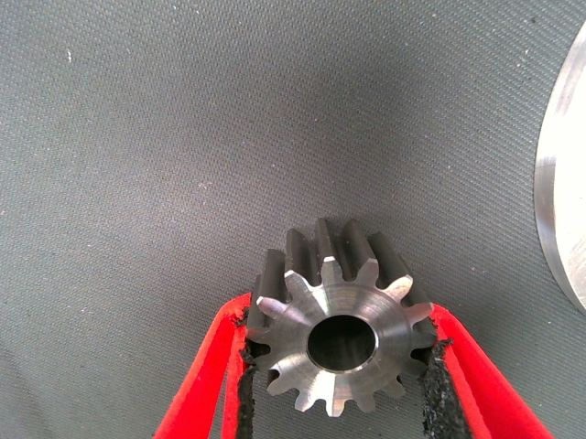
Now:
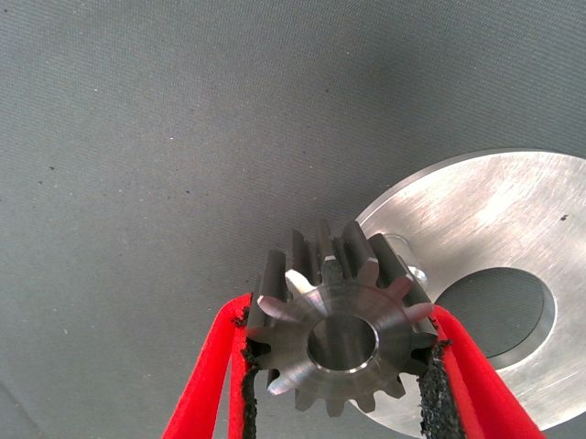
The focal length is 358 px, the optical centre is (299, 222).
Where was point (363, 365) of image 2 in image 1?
moved
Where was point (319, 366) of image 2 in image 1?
moved
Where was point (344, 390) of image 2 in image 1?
moved
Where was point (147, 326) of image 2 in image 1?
[247, 81]
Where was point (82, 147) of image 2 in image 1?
out of view
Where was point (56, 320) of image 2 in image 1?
[67, 39]
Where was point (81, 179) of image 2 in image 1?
out of view
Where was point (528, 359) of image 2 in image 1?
out of view
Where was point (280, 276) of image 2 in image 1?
on the gripper
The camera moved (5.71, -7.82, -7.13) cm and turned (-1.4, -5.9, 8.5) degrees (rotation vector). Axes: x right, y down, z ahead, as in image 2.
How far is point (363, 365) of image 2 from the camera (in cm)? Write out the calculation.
Match in image 1: it moved, so can't triangulate
Depth ≈ 7.9 cm
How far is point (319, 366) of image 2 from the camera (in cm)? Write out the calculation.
Match in image 1: it moved, so can't triangulate
Depth ≈ 7.9 cm
